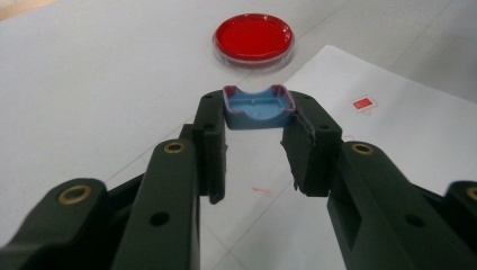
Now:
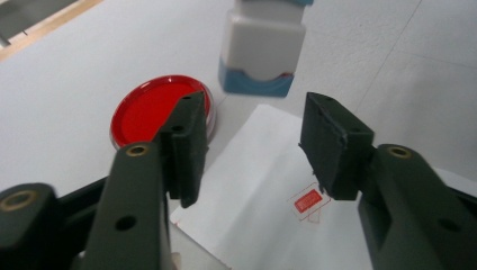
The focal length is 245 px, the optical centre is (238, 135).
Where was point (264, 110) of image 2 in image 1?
[330, 49]
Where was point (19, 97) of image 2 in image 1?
[119, 11]
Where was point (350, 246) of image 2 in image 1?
[390, 129]
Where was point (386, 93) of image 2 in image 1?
[421, 53]
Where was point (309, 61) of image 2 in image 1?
[364, 24]
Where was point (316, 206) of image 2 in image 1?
[368, 107]
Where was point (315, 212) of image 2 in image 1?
[367, 109]
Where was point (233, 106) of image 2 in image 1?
[305, 43]
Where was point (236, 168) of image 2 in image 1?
[311, 79]
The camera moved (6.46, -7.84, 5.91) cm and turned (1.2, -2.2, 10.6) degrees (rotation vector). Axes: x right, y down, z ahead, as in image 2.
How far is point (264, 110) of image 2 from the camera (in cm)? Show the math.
Same point in image 1: (330, 49)
Lens distortion: small
Without the rotation = (330, 49) rotated by (-1.2, 2.2, -10.6) degrees = (323, 37)
Disparity in y = 37 - 110 = -73 px
Pixels from centre = 37 - 135 = -98 px
Depth = (focal length × move down - pixels from centre × move ahead) / disparity = (245 × (-7.84) - (-98) × 5.91) / (-73) = (-1920.8 - (-579.18)) / (-73) = -1341.62 / (-73) = 18.4 cm
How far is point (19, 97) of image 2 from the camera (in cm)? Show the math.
Same point in image 1: (119, 11)
Lens distortion: small
Without the rotation = (119, 11) rotated by (-1.2, 2.2, -10.6) degrees = (112, 42)
Disparity in x = 112 - 19 = 93 px
Pixels from centre = 112 - 238 = -126 px
Depth = (focal length × move right - pixels from centre × move ahead) / disparity = (245 × 6.46 - (-126) × 5.91) / 93 = (1582.7 - (-744.66)) / 93 = 2327.36 / 93 = 25.0 cm
